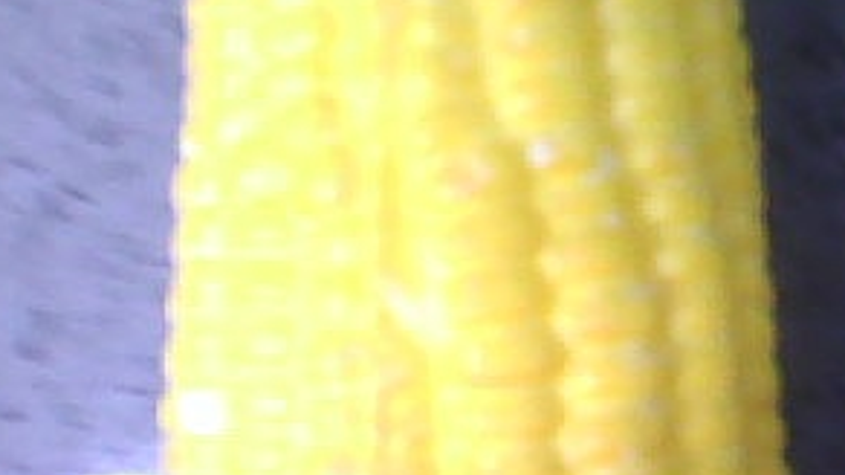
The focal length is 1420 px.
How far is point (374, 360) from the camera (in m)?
0.091
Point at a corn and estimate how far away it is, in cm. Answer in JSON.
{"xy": [476, 392], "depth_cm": 8.9}
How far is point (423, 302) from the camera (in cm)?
9.1
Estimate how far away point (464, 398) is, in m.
0.089
